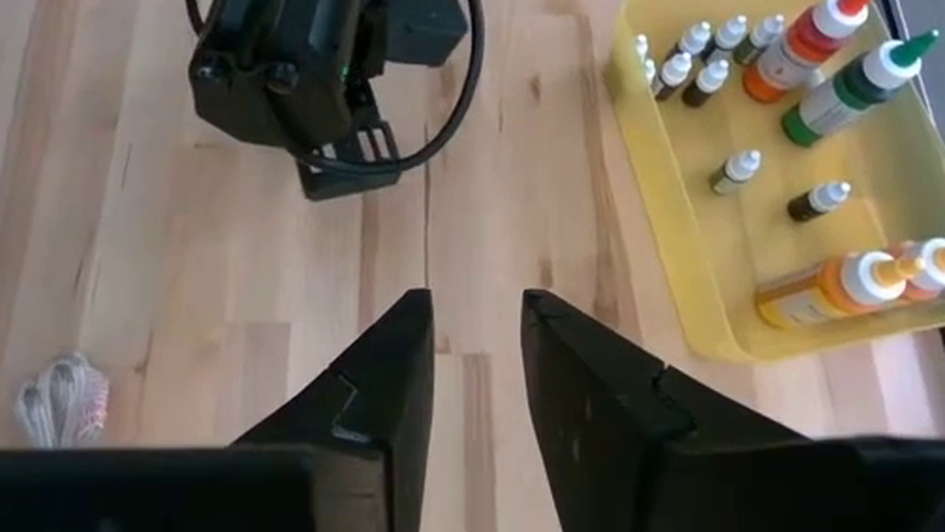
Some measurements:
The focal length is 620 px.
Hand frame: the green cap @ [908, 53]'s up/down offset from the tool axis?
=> up: 0.019 m
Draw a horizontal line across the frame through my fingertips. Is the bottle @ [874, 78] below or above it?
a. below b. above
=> b
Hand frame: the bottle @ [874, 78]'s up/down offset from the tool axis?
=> up: 0.003 m
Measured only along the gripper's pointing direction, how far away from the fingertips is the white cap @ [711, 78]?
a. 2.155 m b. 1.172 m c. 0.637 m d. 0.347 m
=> d
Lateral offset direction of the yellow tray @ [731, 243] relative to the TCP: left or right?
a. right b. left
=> a
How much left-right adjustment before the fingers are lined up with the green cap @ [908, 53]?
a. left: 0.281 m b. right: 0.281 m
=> b
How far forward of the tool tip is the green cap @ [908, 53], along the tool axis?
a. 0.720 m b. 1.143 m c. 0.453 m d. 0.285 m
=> d
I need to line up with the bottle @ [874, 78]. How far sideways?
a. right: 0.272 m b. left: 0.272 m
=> a
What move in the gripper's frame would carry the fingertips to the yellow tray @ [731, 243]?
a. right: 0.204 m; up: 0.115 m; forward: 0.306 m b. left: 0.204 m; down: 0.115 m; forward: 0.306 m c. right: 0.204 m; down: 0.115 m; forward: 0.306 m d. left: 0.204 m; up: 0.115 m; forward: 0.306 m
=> c
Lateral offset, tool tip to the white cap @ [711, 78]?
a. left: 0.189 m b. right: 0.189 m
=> b
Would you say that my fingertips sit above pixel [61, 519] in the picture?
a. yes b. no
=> a
